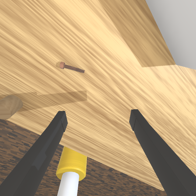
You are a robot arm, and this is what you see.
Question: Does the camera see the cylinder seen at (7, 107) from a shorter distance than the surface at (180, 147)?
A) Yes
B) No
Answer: A

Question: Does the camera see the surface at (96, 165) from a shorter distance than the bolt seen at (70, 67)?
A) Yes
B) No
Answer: B

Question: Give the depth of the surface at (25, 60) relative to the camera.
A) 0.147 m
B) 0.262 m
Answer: A

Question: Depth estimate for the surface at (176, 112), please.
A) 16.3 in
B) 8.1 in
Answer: B

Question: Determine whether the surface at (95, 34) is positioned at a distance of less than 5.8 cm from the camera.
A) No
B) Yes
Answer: A

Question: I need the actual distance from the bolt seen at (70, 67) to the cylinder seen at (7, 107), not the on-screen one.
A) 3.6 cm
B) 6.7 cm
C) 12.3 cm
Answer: C

